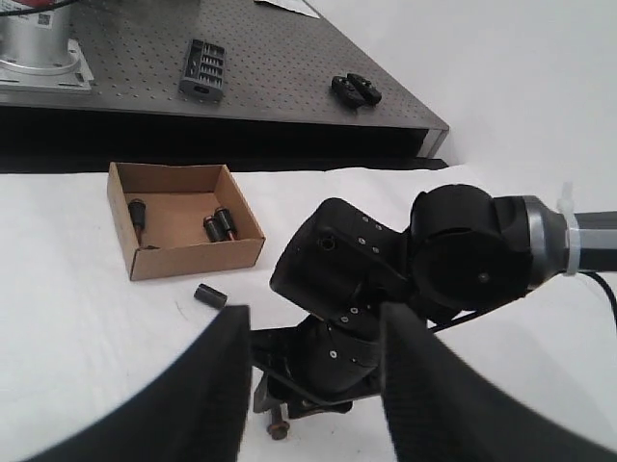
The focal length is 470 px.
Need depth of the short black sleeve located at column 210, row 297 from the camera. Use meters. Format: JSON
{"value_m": 0.522}

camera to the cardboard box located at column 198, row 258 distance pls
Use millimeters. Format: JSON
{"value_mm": 532}

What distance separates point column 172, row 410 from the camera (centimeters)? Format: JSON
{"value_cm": 7.2}

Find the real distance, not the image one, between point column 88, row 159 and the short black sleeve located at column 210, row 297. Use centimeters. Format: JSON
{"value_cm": 29.8}

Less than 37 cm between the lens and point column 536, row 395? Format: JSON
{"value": false}

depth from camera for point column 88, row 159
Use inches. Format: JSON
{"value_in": 26.3}

